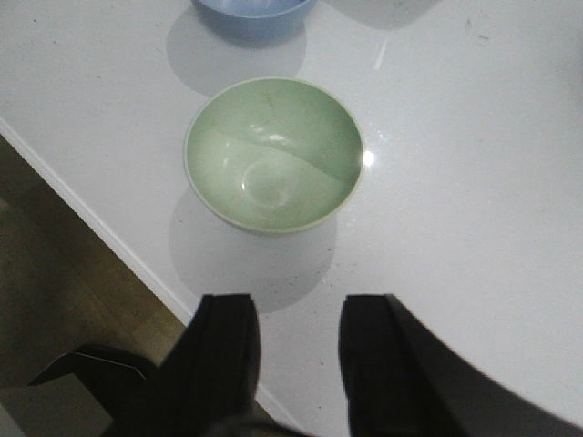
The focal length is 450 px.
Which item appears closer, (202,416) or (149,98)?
(202,416)

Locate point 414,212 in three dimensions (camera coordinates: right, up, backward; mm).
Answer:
(106, -4, -380)

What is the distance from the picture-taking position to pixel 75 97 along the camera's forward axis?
0.412 m

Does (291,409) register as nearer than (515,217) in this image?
Yes

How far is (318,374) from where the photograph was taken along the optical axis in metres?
0.325

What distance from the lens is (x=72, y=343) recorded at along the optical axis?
3.165ft

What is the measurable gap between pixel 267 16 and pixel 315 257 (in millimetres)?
209

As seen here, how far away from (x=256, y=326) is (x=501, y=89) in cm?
41.6

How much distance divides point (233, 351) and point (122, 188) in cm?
31.9

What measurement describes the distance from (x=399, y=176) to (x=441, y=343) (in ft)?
1.034

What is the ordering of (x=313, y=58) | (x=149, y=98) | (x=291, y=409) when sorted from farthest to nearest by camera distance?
(x=313, y=58) > (x=149, y=98) > (x=291, y=409)

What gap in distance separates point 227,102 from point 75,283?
83.3cm

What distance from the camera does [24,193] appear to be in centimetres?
109.7

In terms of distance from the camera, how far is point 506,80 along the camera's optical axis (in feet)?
1.453

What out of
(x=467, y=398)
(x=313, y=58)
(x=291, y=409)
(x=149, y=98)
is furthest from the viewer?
(x=313, y=58)

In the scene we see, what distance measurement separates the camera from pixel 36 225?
3.500ft

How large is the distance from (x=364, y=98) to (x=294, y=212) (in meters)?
0.146

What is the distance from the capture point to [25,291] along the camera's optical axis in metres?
1.004

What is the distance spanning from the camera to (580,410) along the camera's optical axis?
1.055 feet

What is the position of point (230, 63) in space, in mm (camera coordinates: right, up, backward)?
(-57, 140, -437)

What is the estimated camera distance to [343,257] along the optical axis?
361mm

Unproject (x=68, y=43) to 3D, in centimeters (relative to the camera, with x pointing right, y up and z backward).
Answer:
(-21.2, 15.9, -43.7)

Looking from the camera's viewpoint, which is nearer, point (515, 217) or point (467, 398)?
point (467, 398)
